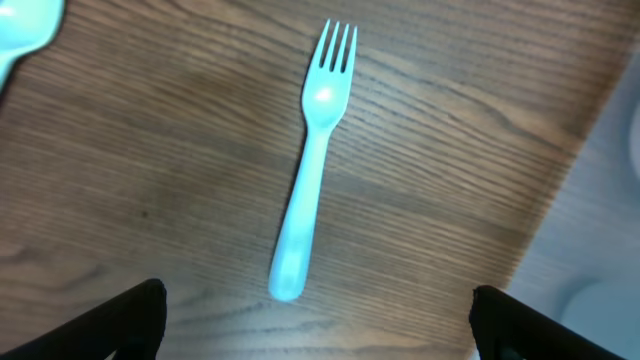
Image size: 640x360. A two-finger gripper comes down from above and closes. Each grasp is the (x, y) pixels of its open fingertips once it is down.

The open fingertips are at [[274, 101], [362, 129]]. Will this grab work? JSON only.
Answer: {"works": true}

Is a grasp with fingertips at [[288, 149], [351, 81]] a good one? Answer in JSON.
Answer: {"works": false, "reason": "slips"}

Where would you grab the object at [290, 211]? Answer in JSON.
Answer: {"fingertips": [[257, 170], [357, 192]]}

